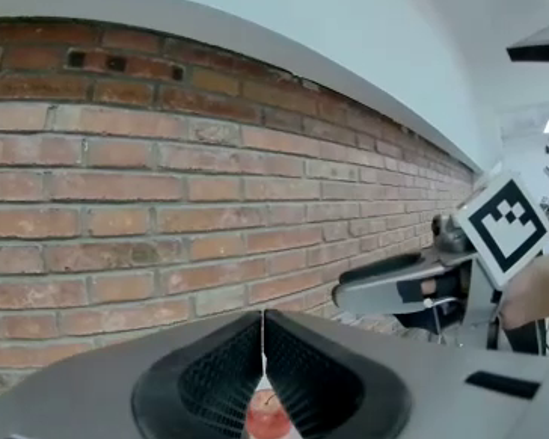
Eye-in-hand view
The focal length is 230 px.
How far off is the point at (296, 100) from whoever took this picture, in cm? Around 55.8 cm.
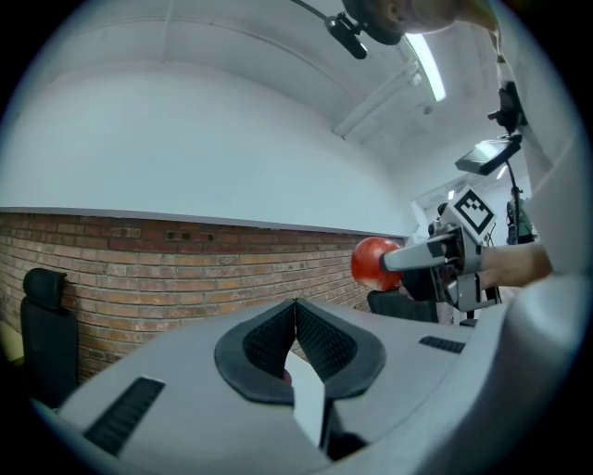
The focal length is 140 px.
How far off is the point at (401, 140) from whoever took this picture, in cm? Around 195.7 cm.
